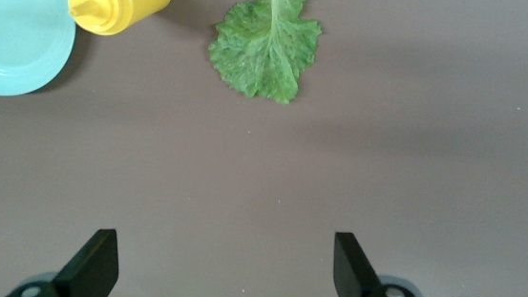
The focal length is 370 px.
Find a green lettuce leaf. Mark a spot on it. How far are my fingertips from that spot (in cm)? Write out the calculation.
Where the fingertips would meet: pixel (229, 240), depth ≈ 16.4 cm
Green lettuce leaf: pixel (261, 52), depth ≈ 40.7 cm
Forward = object depth − fingertip depth = 40.7 − 16.4 = 24.3 cm
Right of the fingertips ≈ 1.9 cm
Down from the fingertips ≈ -11.9 cm
Distance = √(forward² + right² + down²) = √(24.3² + 1.9² + (-11.9)²) = 27.1 cm
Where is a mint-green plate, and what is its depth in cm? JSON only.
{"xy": [10, 25], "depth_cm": 41.5}
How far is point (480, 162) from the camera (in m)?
0.467
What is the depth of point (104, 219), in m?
0.518
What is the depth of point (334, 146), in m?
0.465
